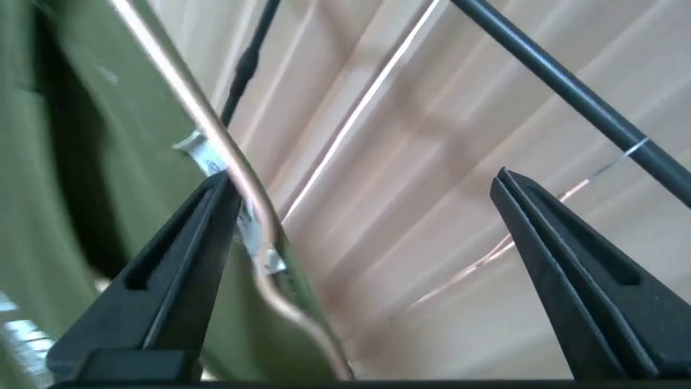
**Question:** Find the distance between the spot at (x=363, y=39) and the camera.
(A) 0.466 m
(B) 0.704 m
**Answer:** B

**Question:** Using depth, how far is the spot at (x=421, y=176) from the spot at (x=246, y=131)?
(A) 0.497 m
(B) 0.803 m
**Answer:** A

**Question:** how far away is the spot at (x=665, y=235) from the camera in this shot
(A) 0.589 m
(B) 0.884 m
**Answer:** A

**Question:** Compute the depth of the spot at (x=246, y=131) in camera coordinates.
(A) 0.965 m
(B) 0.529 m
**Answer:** A

